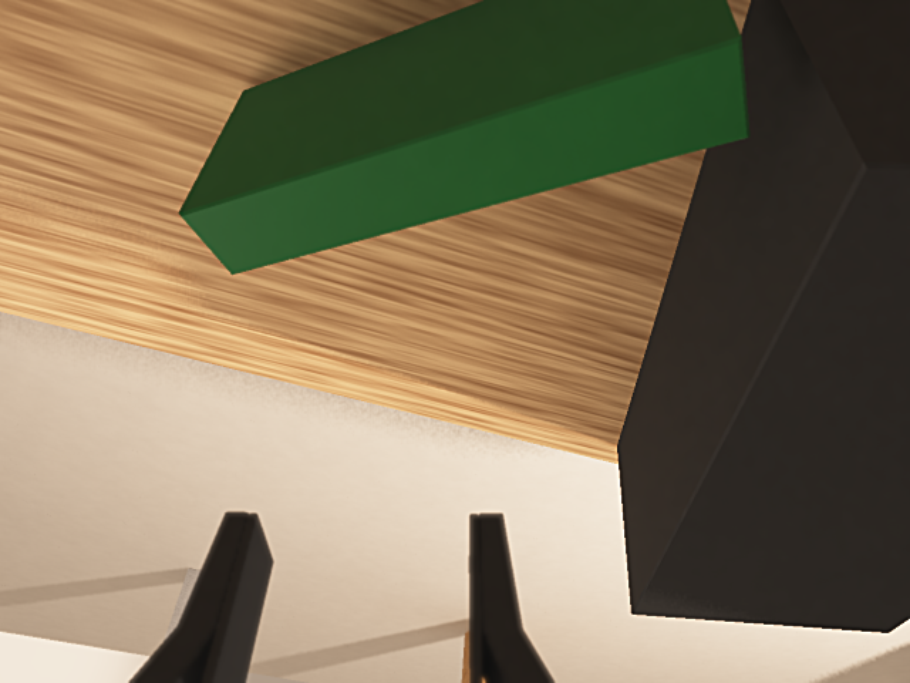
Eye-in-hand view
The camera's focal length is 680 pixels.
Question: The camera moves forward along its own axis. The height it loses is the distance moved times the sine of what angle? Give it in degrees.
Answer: Around 40°.

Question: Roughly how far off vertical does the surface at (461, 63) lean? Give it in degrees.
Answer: Around 0°.

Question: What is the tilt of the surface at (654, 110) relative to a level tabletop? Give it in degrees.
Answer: Around 0°.

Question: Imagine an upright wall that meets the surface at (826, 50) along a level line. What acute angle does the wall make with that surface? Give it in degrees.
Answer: Around 0°.

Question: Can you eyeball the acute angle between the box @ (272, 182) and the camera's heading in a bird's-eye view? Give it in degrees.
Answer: Around 64°.

